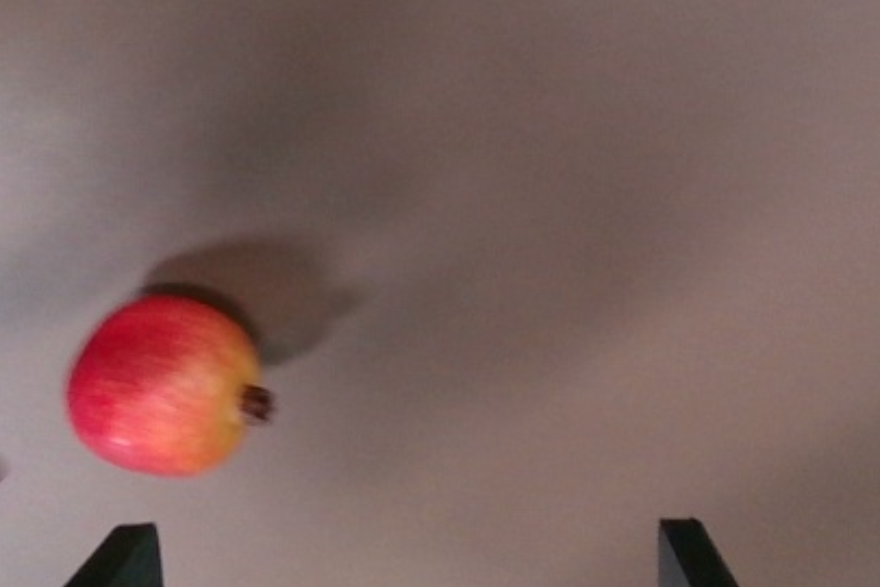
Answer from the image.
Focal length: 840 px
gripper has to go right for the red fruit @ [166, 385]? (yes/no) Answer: No.
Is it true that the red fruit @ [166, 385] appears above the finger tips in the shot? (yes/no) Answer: Yes.
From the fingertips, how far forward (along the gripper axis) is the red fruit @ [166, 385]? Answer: About 0.168 m.
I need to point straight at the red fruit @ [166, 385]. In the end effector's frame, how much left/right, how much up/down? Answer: 0.106 m to the left, then 0.022 m down.
